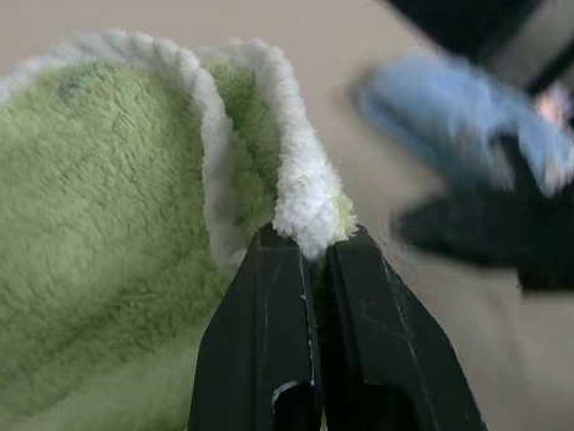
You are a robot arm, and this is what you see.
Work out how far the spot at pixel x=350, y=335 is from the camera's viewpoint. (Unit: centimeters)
I'd estimate 6.6 centimeters.
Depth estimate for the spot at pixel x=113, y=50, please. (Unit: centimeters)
The depth is 12.5 centimeters.
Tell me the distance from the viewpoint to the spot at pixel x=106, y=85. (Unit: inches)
Somewhere near 4.9 inches.
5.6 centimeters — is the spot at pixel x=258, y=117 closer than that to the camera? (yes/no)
no
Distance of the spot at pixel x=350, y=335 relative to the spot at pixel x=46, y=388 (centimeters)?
I get 7.2 centimeters.
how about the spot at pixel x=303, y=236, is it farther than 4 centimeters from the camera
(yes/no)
yes
